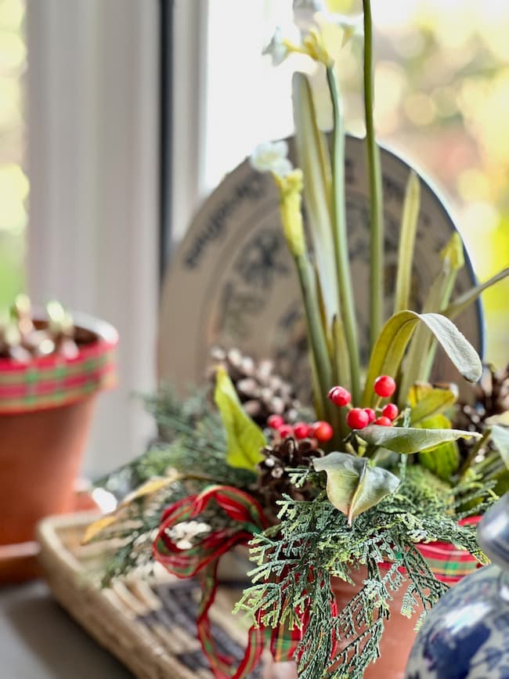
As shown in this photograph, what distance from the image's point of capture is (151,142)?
3.61 ft

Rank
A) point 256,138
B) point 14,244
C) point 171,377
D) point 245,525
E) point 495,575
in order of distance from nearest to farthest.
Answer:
point 495,575 → point 245,525 → point 171,377 → point 256,138 → point 14,244

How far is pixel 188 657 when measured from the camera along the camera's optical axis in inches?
24.9

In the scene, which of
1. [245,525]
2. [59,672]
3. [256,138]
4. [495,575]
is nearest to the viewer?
[495,575]

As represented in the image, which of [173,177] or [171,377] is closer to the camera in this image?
[171,377]

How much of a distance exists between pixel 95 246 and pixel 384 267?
1.84ft

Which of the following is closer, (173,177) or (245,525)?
(245,525)

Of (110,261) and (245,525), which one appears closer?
(245,525)

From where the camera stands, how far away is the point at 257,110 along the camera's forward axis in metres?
1.04

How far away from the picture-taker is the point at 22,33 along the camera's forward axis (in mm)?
1161

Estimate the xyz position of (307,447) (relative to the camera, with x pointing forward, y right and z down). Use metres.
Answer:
(0.51, 0.03, 0.06)

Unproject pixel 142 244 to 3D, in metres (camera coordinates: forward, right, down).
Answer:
(1.13, -0.14, -0.12)

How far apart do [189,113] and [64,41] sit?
0.19 metres

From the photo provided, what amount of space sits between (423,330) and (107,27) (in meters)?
0.72

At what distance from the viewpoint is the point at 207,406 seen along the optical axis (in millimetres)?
711

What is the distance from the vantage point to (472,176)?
38.3 inches

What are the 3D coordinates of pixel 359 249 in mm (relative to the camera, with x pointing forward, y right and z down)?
(720, 81, -70)

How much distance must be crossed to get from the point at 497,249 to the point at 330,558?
64cm

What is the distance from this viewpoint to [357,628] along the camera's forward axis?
45 cm

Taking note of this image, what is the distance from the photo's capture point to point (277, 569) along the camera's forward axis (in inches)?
17.1

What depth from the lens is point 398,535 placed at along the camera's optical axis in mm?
455

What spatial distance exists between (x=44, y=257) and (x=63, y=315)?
345 mm

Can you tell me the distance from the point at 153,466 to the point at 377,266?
0.71 feet
